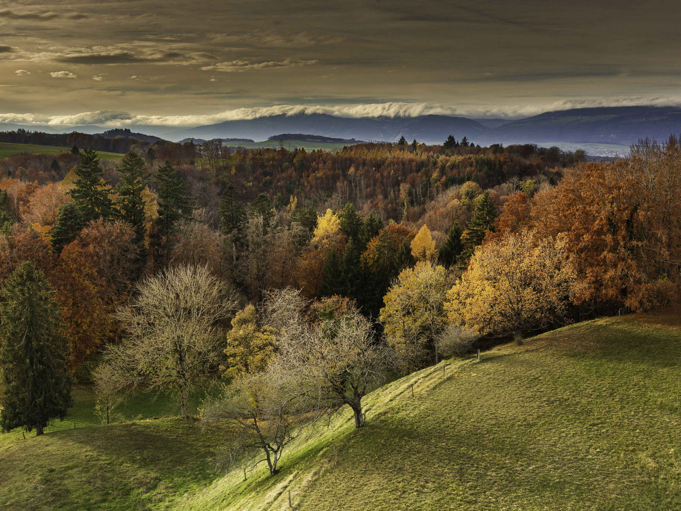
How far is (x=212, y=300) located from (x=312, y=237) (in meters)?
30.1

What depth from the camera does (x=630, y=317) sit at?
38.6 meters

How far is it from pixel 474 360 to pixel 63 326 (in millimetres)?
36414

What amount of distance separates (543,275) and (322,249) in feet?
124

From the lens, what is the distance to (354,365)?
26913mm

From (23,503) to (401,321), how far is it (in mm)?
32226

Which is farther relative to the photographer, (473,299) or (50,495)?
(473,299)

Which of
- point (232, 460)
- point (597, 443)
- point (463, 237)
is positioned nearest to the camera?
point (597, 443)

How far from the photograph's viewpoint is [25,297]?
33504 mm

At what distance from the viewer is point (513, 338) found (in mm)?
43242

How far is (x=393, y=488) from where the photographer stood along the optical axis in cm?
2036

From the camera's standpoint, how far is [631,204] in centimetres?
3924

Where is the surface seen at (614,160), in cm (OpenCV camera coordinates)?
(3037, -1045, 4793)

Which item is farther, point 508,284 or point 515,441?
point 508,284

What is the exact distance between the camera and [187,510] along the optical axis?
24.9 meters

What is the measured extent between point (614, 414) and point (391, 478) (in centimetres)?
1340

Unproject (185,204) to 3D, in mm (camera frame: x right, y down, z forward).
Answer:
(-21239, -7028, 59647)

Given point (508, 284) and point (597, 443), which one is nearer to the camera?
point (597, 443)

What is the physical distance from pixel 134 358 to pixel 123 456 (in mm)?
12242

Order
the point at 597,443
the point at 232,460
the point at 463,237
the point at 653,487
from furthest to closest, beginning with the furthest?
the point at 463,237
the point at 232,460
the point at 597,443
the point at 653,487

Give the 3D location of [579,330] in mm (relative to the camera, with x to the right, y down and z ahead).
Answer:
(21068, 6618, 38168)

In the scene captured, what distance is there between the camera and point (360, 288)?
196 feet

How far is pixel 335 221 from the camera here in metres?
76.6
